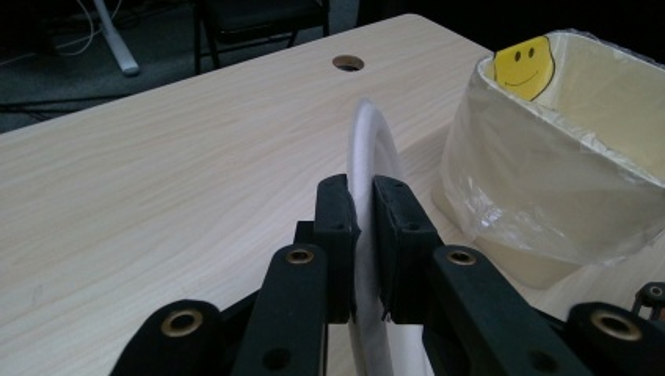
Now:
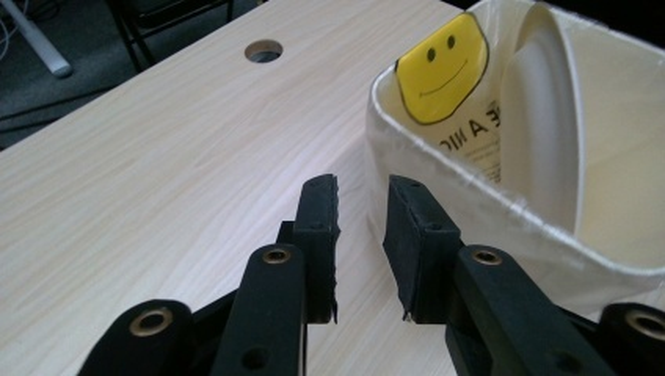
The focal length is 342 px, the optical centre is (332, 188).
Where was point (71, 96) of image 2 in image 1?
[133, 92]
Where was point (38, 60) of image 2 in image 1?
[112, 58]
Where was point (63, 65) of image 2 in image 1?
[133, 65]
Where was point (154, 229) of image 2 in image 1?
[252, 169]
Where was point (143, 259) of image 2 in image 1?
[242, 188]
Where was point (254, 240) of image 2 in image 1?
hidden
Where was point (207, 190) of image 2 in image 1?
[298, 150]
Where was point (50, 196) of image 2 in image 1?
[169, 131]
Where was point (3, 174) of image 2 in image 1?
[133, 109]
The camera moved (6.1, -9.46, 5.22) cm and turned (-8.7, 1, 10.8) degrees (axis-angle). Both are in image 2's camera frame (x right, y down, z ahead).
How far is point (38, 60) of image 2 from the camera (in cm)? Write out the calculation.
Match in image 1: (112, 58)
Lens distortion: small
Without the rotation = (112, 58) rotated by (8.7, -1, -10.8) degrees = (62, 42)
Parallax in x = 62 - 38 = 24 px
Pixels from centre = 62 - 332 = -270 px
Depth = (focal length * move right - pixels from centre * move ahead) / parallax = (342 * 6.1 - (-270) * 5.22) / 24 = (2086.2 - (-1409.4)) / 24 = 3495.6 / 24 = 145.7 cm
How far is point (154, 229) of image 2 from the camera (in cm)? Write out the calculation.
Match in image 1: (252, 169)
Lens distortion: small
Without the rotation = (252, 169) rotated by (8.7, -1, -10.8) degrees = (237, 133)
Parallax in y = 133 - 229 = -96 px
Pixels from centre = 133 - 188 = -55 px
Depth = (focal length * move down - pixels from centre * move ahead) / parallax = (342 * (-9.46) - (-55) * 5.22) / (-96) = (-3235.32 - (-287.1)) / (-96) = -2948.22 / (-96) = 30.7 cm
